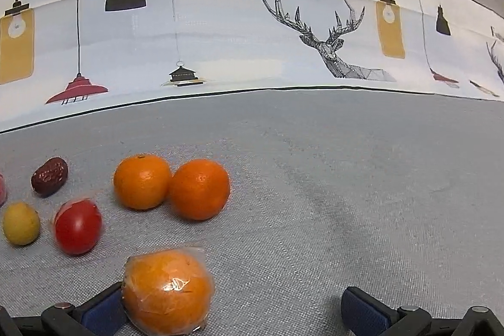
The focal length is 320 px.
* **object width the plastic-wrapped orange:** 0.04 m
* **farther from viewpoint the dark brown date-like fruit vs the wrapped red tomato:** The dark brown date-like fruit
